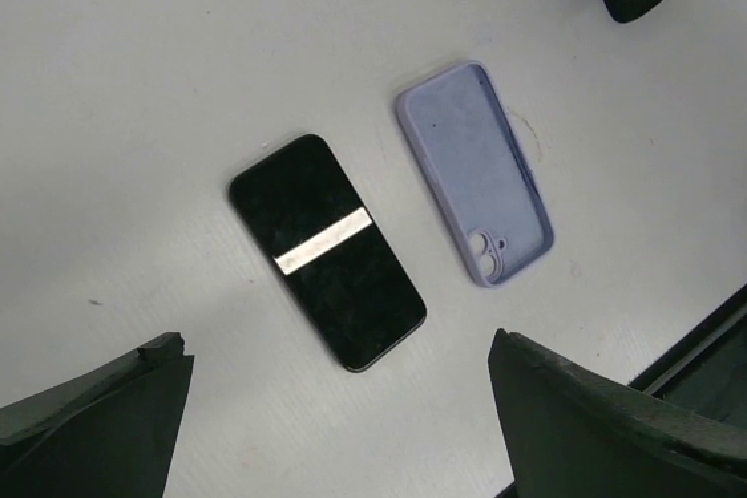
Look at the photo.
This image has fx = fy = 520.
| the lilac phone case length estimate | 15.2 cm |
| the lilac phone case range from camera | 36.3 cm |
